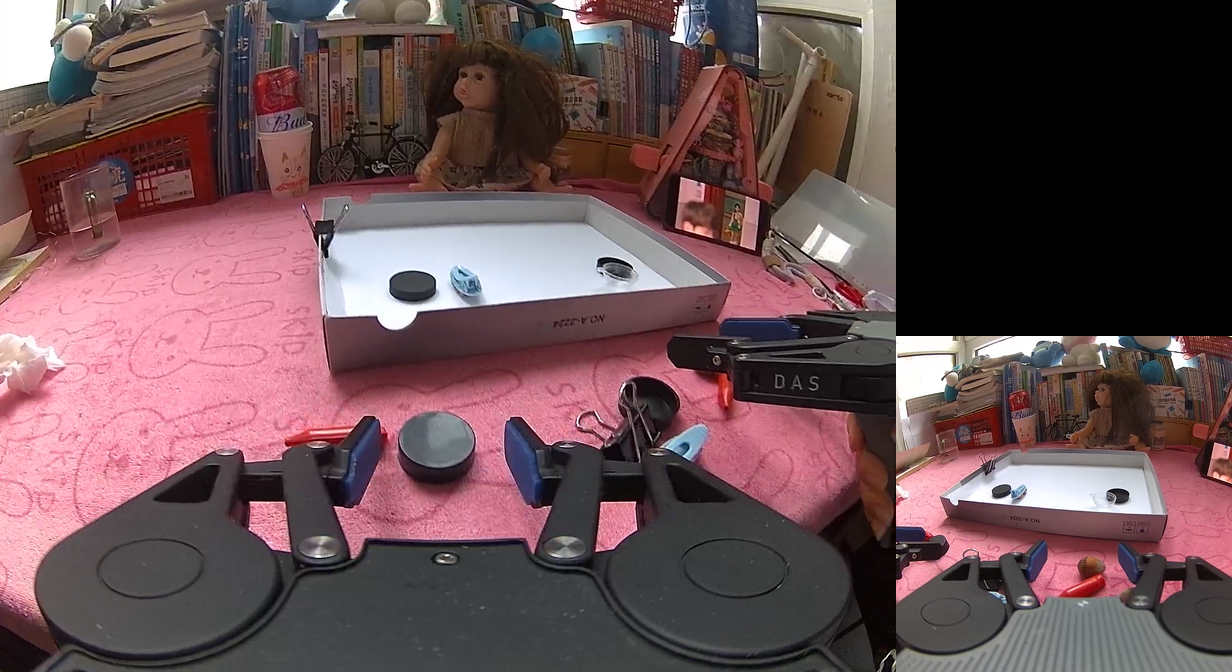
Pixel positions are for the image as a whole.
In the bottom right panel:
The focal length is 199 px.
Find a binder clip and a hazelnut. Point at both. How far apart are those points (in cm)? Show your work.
Binder clip: at (988, 466), depth ≈ 34.8 cm
Hazelnut: at (1091, 565), depth ≈ 16.3 cm
Difference across the image ≈ 22.4 cm
Depth difference = 34.8 − 16.3 = 18.5 cm
Total distance = √(difference across the image² + depth difference²) = √(22.4² + 18.5²) = 29.1 cm
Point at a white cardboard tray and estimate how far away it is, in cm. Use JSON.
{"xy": [1059, 520], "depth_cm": 20.8}
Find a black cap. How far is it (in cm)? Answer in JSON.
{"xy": [1121, 496], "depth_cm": 28.0}
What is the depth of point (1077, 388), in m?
0.580
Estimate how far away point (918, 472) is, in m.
0.488
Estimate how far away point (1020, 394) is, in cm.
52.1
